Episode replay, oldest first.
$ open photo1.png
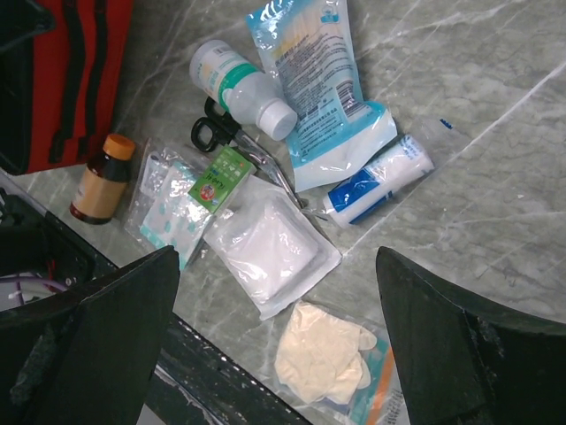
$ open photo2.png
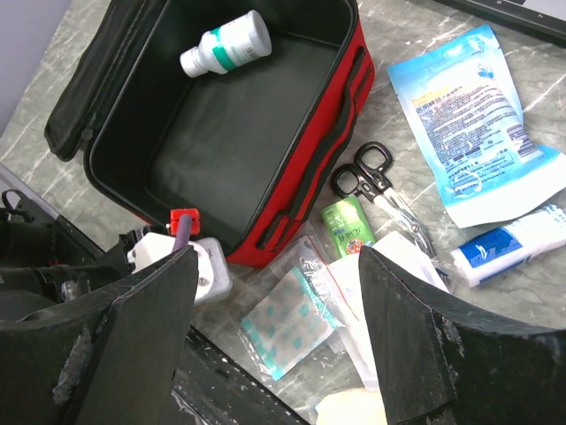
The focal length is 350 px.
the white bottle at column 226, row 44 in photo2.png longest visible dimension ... 4.2 in
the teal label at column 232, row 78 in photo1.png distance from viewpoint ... 11.1 in
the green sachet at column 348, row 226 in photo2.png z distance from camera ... 12.3 in
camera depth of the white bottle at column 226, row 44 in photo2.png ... 14.4 in
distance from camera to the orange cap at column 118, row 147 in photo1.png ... 14.5 in
